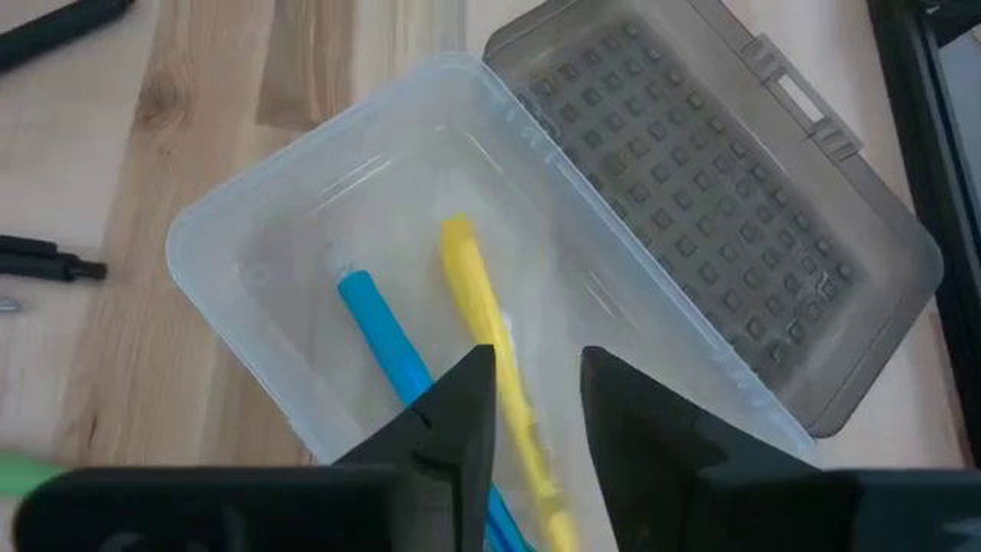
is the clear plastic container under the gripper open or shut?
open at the top
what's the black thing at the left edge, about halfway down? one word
pen
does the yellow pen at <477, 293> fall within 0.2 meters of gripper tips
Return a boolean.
True
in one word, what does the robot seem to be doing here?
sorting
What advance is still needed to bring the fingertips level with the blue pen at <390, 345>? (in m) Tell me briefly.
About 0.064 meters, forward only.
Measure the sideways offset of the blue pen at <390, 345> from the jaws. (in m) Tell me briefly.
Looks like 0.047 meters to the left.
